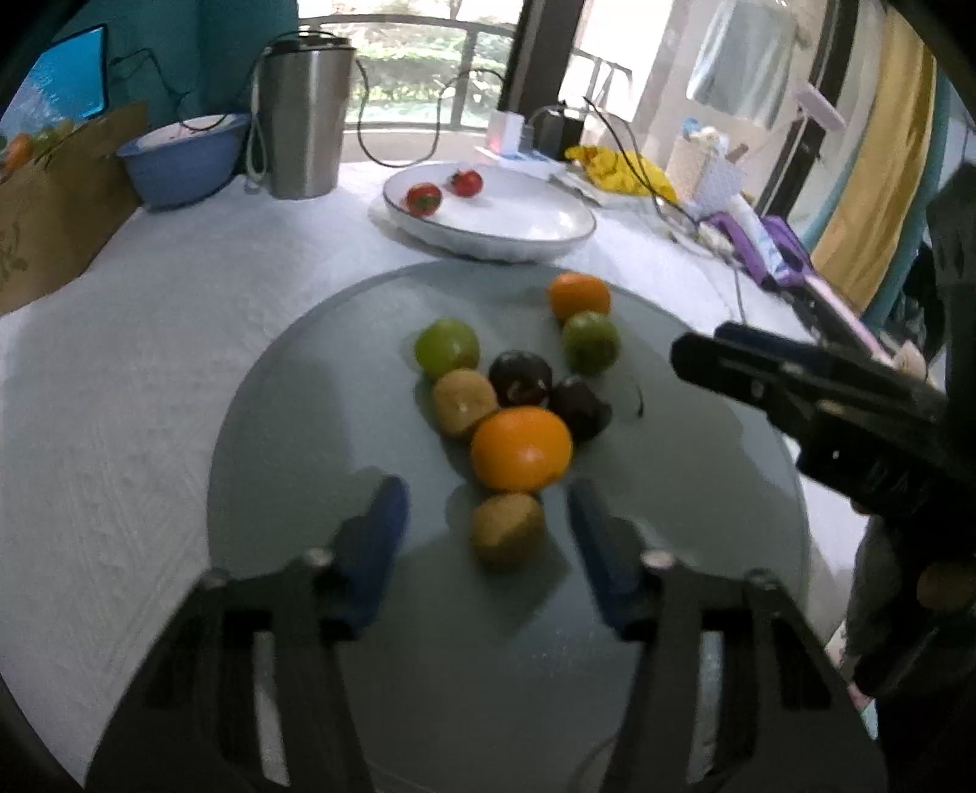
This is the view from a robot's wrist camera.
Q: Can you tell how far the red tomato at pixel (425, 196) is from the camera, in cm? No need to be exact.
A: 26 cm
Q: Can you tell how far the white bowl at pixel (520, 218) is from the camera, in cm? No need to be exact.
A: 31 cm
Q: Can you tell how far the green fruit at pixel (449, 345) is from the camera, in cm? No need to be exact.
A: 16 cm
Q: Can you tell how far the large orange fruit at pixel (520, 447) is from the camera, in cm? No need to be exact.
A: 12 cm
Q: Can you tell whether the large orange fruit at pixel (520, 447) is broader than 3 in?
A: no
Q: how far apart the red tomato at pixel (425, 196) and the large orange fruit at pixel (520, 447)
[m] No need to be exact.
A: 0.23 m
